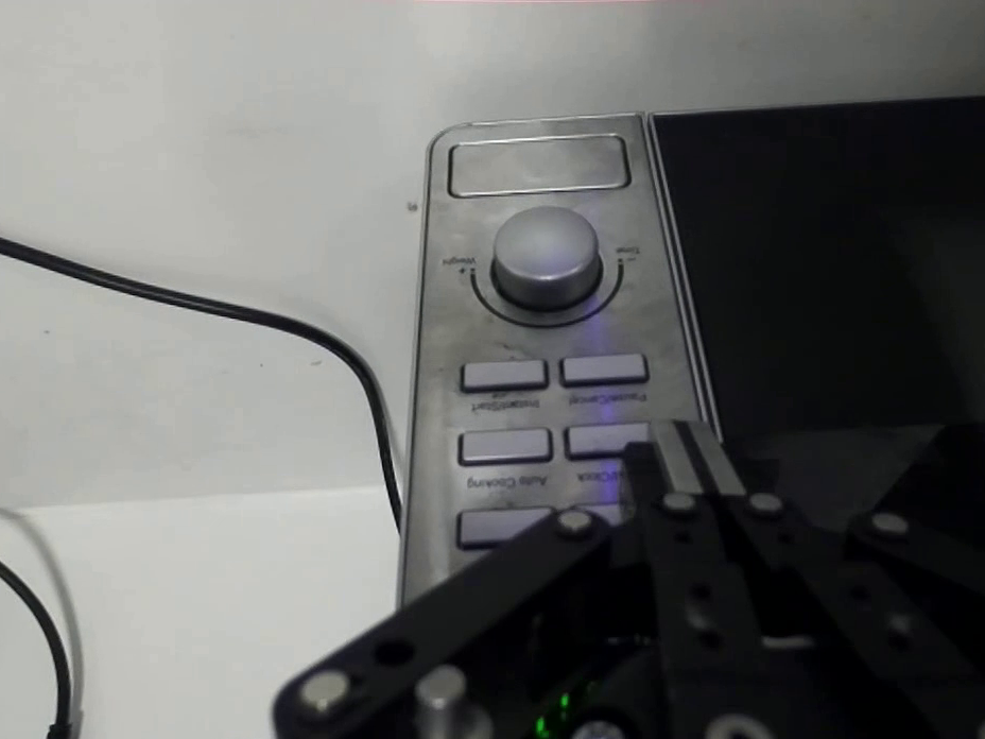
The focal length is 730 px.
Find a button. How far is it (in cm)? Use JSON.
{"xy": [494, 447], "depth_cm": 18.2}
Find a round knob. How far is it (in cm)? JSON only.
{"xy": [546, 258], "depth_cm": 20.5}
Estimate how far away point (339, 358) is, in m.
0.383
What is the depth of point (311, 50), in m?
0.249
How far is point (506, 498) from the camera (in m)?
0.175
